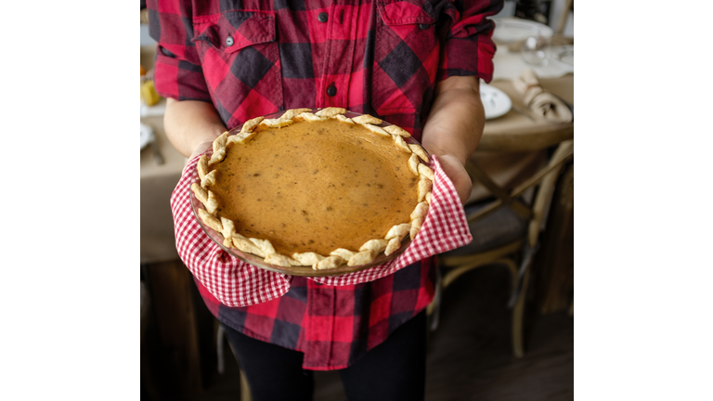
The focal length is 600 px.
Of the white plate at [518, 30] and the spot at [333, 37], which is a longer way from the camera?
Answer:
white plate at [518, 30]
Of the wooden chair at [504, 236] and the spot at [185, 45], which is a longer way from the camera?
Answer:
wooden chair at [504, 236]
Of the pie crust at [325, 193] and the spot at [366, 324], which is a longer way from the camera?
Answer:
spot at [366, 324]
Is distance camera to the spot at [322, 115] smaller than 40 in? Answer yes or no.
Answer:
yes
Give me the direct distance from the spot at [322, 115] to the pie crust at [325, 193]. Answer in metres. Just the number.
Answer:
0.112
